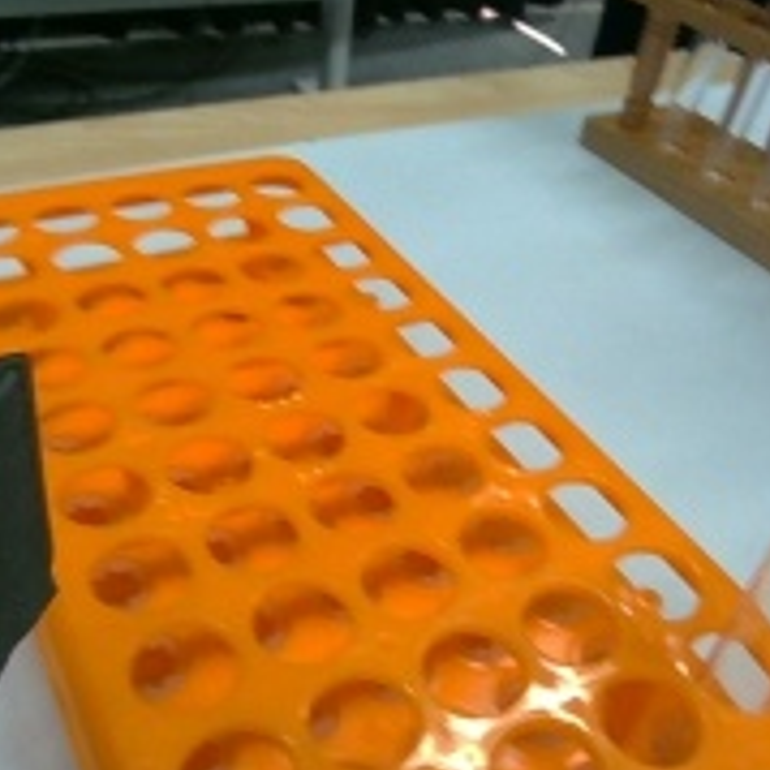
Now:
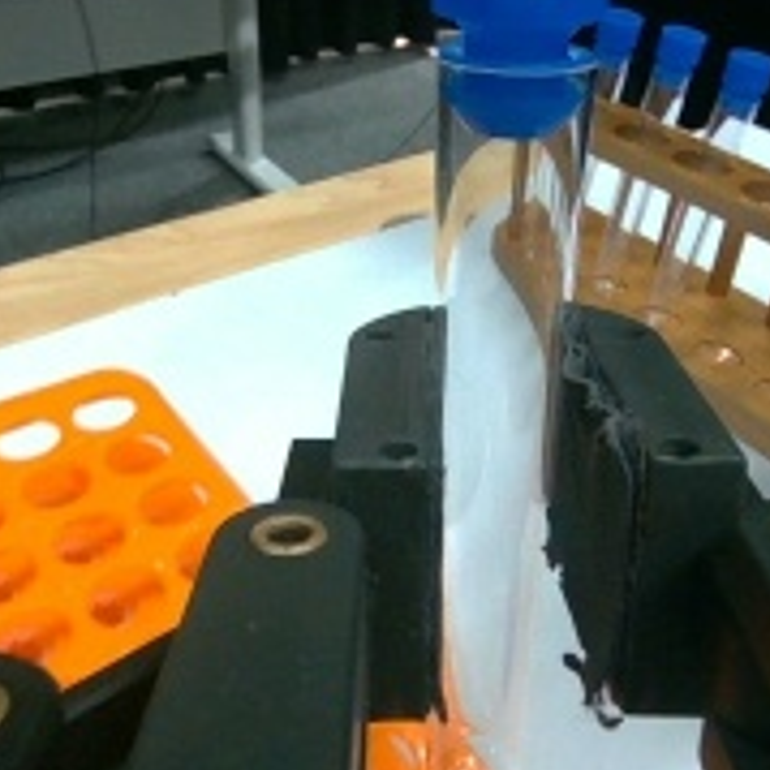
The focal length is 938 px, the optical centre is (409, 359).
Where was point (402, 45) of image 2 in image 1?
[488, 16]
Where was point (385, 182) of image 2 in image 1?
[497, 87]
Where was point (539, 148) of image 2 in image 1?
moved
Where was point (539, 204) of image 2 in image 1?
moved
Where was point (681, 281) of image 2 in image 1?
out of view
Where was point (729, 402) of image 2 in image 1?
out of view
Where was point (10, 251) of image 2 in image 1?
hidden
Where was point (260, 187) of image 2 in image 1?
hidden
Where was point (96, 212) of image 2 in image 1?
hidden
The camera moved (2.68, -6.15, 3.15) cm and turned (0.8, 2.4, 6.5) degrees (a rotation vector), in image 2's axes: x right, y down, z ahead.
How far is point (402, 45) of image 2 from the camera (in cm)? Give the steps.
Same point in image 1: (488, 16)
Lens distortion: small
With the camera's turn undone = (488, 16) rotated by (-0.8, -2.4, -6.5) degrees = (410, 27)
Shift in y = 27 - 45 = -18 px
Pixels from centre = 27 - 359 = -332 px
Depth = (focal length * move down - pixels from centre * move ahead) / shift = (938 * (-6.15) - (-332) * 3.15) / (-18) = (-5768.7 - (-1045.8)) / (-18) = -4722.9 / (-18) = 262.4 cm
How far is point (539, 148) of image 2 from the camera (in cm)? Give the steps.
Same point in image 1: it moved, so can't triangulate
Depth by eye ~ 7.3 cm
